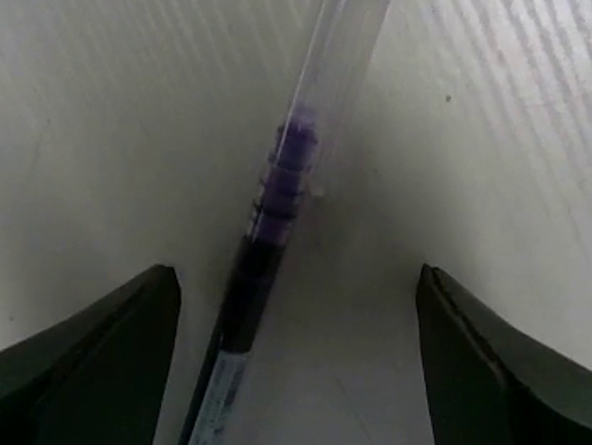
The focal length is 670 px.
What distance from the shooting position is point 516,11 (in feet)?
0.428

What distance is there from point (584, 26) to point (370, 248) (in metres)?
0.064

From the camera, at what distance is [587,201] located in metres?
0.139

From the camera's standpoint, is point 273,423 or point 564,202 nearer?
point 564,202

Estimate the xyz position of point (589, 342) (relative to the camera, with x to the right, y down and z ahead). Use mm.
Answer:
(67, 27, 148)

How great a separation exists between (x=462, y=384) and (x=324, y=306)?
0.055 metres

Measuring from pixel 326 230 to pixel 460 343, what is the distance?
52 millimetres

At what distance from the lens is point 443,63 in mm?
135

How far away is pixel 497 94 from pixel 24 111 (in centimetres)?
10.3

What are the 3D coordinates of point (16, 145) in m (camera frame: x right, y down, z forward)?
(-0.063, -0.018, 0.152)

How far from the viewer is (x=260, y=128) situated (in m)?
0.144

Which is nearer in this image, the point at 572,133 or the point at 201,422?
the point at 572,133

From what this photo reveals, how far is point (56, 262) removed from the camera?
15.9 cm

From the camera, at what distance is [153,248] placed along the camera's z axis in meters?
0.155

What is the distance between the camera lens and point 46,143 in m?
0.151

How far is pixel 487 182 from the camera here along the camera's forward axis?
141mm

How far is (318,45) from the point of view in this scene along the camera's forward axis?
137 mm

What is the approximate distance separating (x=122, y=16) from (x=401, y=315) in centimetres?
8.9

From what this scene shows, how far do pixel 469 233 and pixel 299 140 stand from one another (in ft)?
0.139

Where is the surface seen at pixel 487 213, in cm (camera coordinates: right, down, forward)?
(4.2, -0.2, 14.3)
